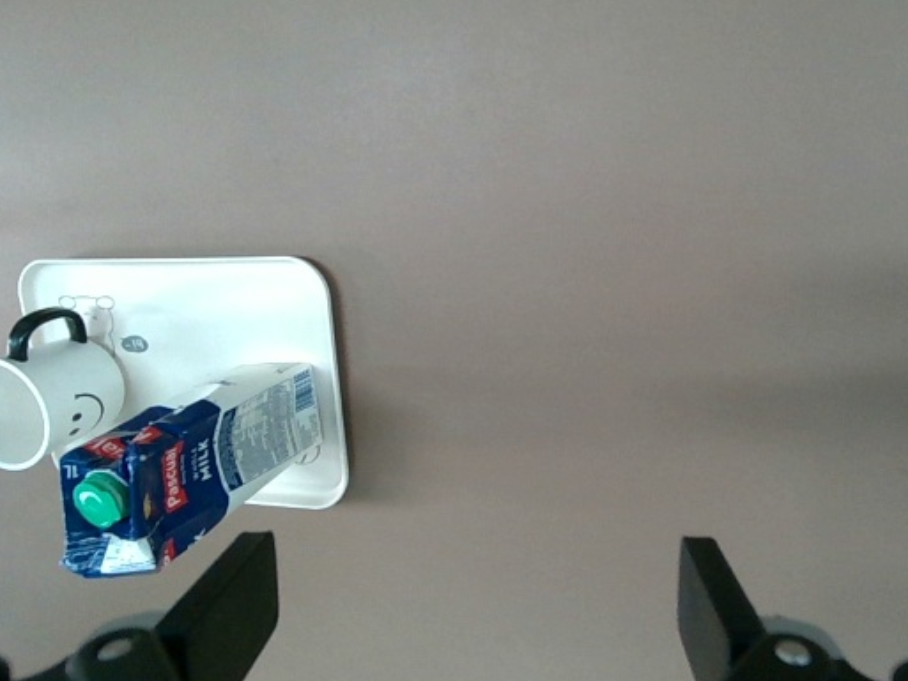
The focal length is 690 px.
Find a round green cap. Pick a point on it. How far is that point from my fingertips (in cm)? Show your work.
Where the fingertips would meet: pixel (484, 554), depth ≈ 16.4 cm
Round green cap: pixel (103, 492), depth ≈ 39.1 cm
Forward = object depth - fingertip depth = 39.1 - 16.4 = 22.7 cm
Right of the fingertips ≈ -23.5 cm
Down from the fingertips ≈ 4.8 cm
Total distance = sqrt(forward^2 + right^2 + down^2) = sqrt(22.7^2 + (-23.5)^2 + 4.8^2) = 33.0 cm
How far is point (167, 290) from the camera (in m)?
0.585
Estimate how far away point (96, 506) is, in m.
0.395
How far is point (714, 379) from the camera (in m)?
0.500
